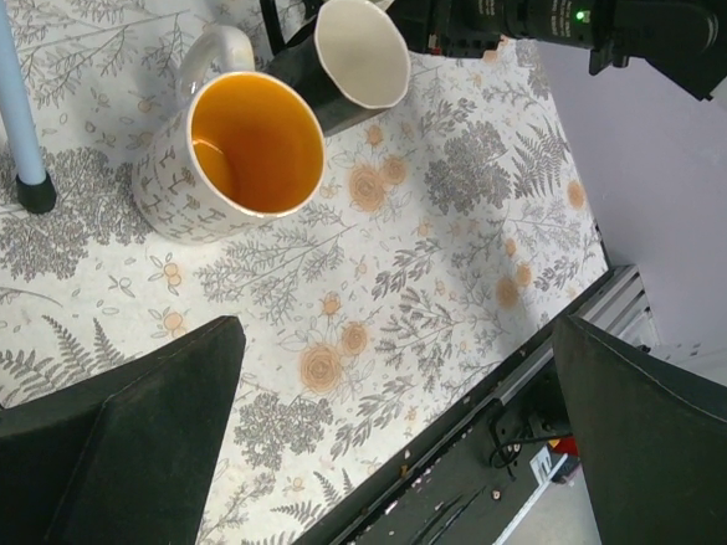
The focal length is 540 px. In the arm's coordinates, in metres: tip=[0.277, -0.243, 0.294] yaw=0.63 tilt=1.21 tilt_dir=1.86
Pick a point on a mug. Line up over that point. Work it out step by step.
Mug: pixel (229, 166)
Spot straight below the gripper: (130, 346)
Error right in the picture ~ 0.051 m
Error up in the picture ~ 0.135 m
Picture right, in the arm's axes = (cos(yaw), sin(yaw)) = (cos(0.63), sin(0.63)) = (0.808, 0.589)
Picture up, in the arm's axes = (-sin(yaw), cos(yaw)) = (-0.589, 0.808)
Move = error right * picture right + error up * picture up = 0.051 * (0.808, 0.589) + 0.135 * (-0.589, 0.808) = (-0.038, 0.139) m
New position = tip + move = (0.277, -0.243) + (-0.038, 0.139) = (0.239, -0.104) m
Distance to move = sqrt((-0.038)**2 + 0.139**2) = 0.144 m
Lined up to begin with (within 0.02 m)? 0.144 >= 0.02, so no
